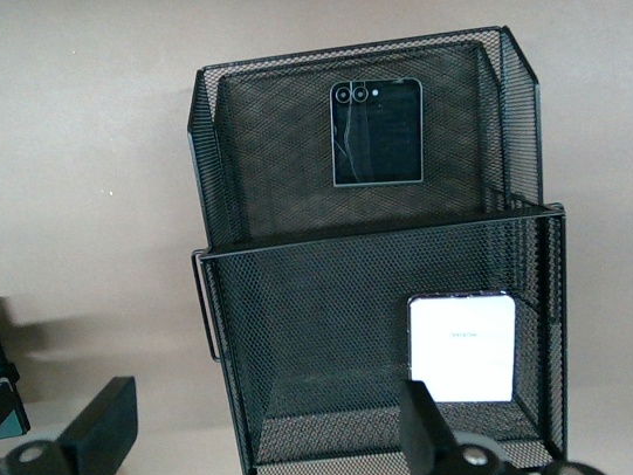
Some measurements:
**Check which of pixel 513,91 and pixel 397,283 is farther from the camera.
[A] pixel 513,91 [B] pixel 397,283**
B

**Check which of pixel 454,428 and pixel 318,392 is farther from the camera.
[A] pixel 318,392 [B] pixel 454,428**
A

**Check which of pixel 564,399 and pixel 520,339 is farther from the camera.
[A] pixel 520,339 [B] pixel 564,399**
A

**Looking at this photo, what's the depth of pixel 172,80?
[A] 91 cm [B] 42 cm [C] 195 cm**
B

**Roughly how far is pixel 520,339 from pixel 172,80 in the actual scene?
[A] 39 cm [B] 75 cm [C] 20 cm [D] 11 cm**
A

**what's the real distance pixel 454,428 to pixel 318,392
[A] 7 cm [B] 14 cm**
B

